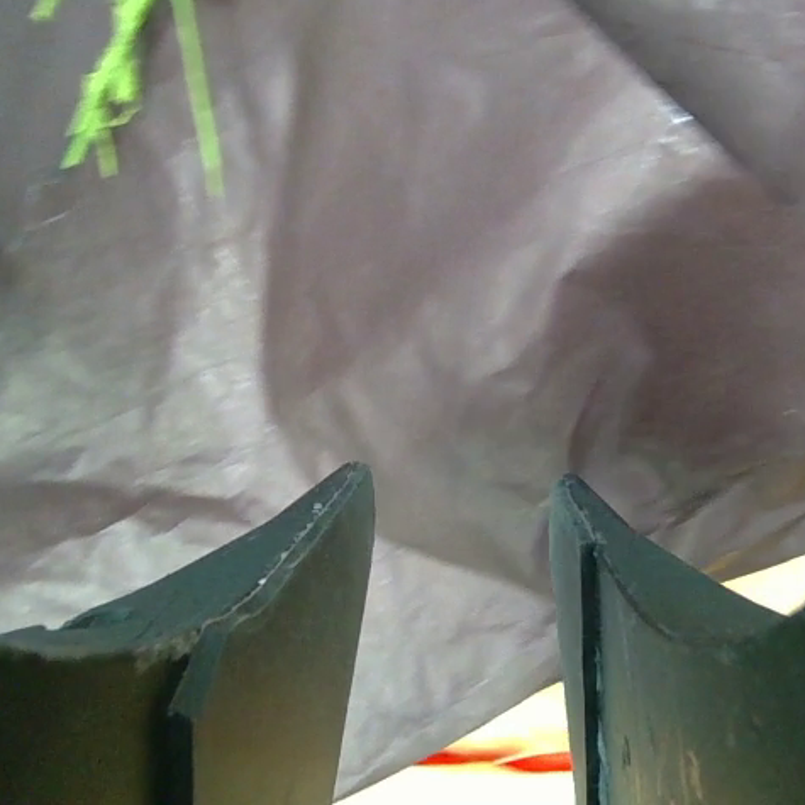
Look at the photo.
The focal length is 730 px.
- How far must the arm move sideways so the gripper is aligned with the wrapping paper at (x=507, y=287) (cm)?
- right 1 centimetre
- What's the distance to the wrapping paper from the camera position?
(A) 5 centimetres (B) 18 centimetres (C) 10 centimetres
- (B)
